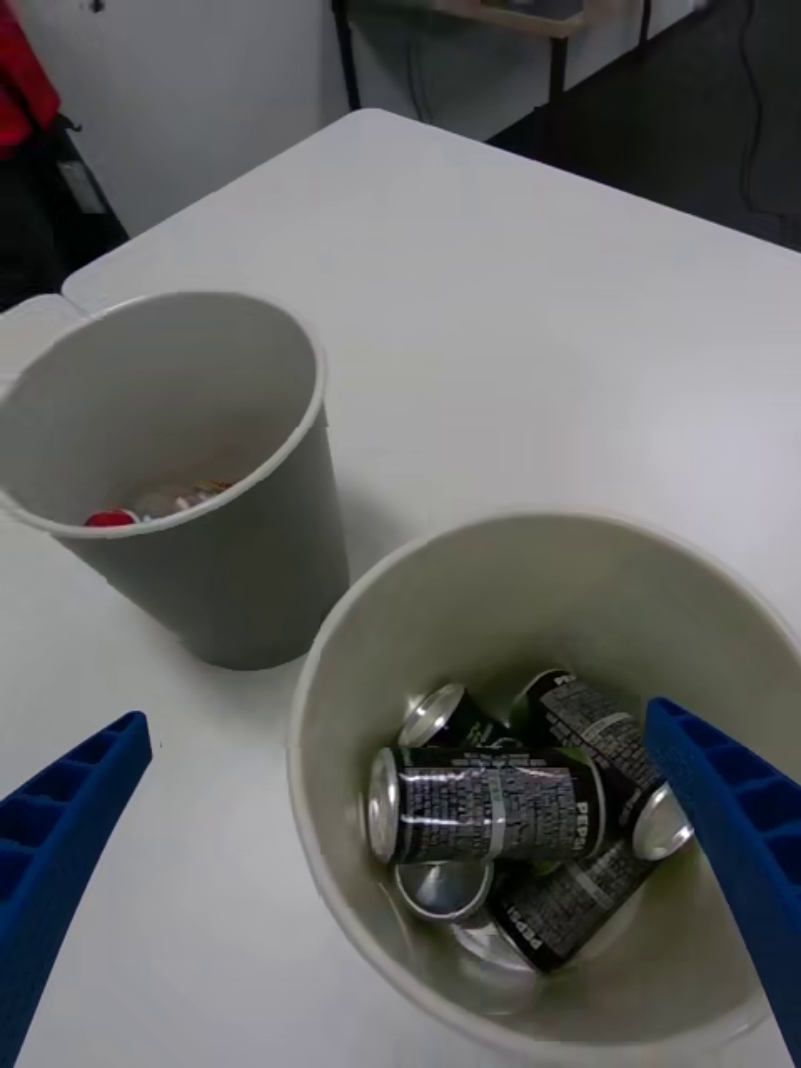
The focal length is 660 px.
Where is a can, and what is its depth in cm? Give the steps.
Location: (409, 806)
Opposite edges: (367, 805), (604, 805)
Size in the image = 604 - 367 = 237 px
Real size ≈ 11.3 cm
Distance from the camera = focal length × real size / size in the image = 660 × 11.3 / 237 = 31.5 cm
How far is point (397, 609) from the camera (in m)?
0.322
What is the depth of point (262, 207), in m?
0.921
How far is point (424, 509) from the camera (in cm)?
59.7
